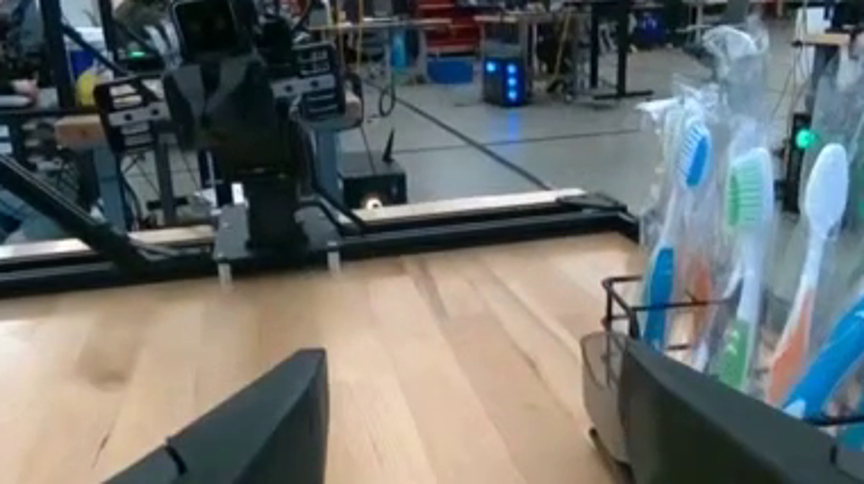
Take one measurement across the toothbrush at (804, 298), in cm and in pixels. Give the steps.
True span ~ 9.4 cm
Edge pixels: (786, 396), (835, 144)
Apparent span = sqrt((835 - 786)**2 + (396 - 144)**2) = 257 px
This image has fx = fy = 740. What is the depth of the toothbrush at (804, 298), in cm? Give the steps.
Depth = focal length * true span / apparent span = 740 * 9.4 / 257 = 27.1 cm
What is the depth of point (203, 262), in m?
0.730
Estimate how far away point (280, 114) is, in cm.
57.7
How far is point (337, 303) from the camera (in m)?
0.653
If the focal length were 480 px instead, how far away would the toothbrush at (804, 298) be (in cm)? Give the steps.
Depth = focal length * true span / apparent span = 480 * 9.4 / 257 = 17.6 cm
